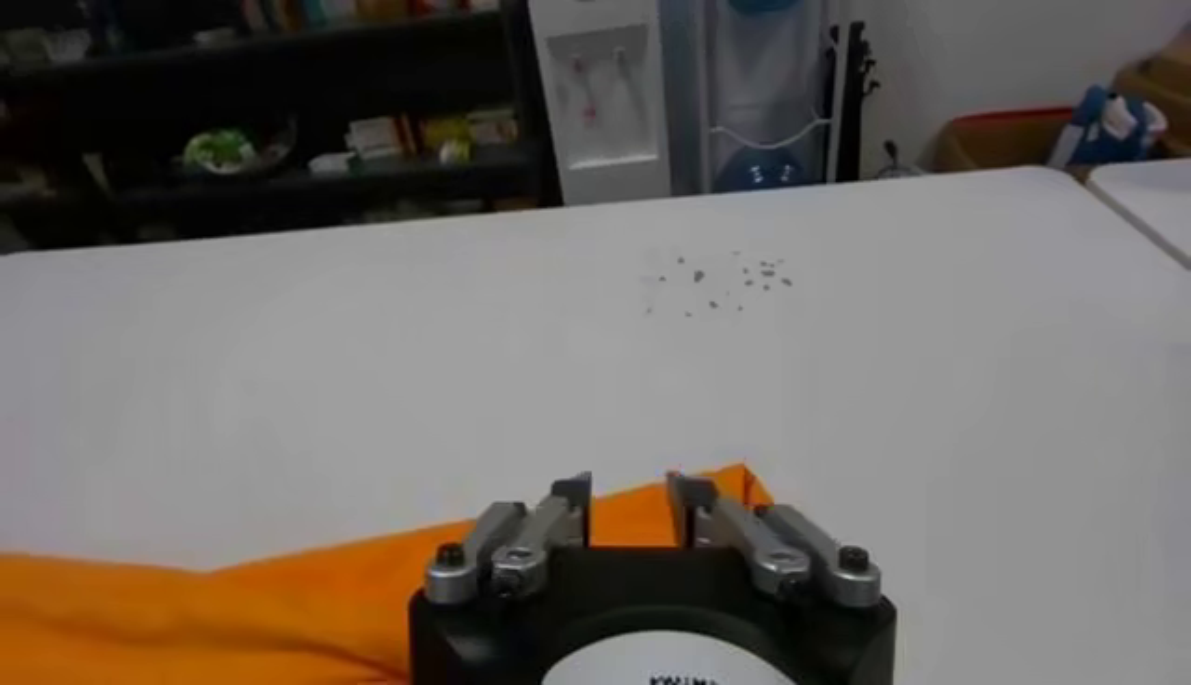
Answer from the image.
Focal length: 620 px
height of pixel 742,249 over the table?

0.0 inches

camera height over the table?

10.8 inches

